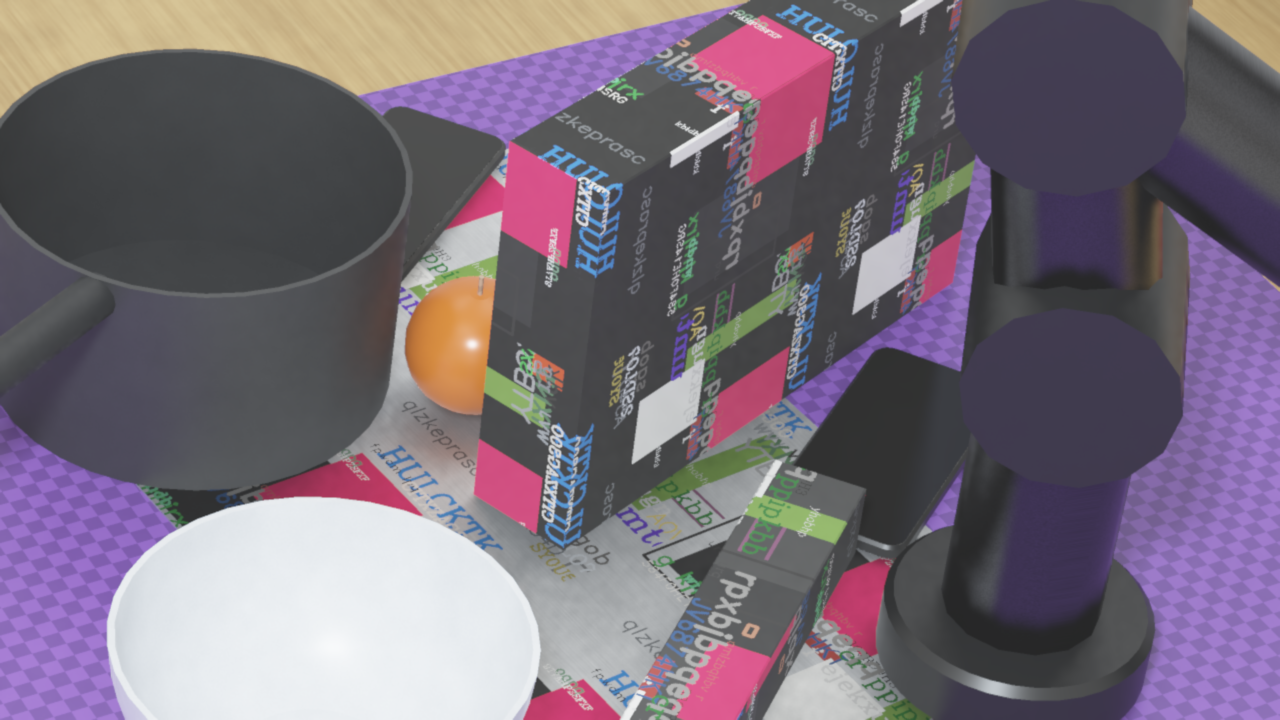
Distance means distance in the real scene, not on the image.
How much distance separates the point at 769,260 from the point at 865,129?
0.259 ft

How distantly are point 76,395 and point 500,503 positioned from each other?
0.666ft

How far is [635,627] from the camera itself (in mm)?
1979

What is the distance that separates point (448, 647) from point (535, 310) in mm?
161

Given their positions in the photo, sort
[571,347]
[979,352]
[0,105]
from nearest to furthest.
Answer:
[979,352] → [571,347] → [0,105]

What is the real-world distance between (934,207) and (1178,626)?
263mm

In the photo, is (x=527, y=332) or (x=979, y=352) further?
(x=527, y=332)

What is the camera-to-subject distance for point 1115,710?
1947 mm

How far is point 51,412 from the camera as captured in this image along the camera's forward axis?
79.51 inches

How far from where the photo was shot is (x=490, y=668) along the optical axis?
6.183 ft

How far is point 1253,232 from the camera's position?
1.795m

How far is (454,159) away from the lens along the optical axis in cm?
224.2

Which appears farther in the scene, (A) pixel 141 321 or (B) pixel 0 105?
(B) pixel 0 105

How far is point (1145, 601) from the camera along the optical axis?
197.6 cm

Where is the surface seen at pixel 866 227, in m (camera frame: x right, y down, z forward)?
(0.110, -0.064, 2.107)

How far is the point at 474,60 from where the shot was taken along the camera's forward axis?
12.151 feet

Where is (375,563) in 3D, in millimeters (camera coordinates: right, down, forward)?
(-117, 90, 1914)
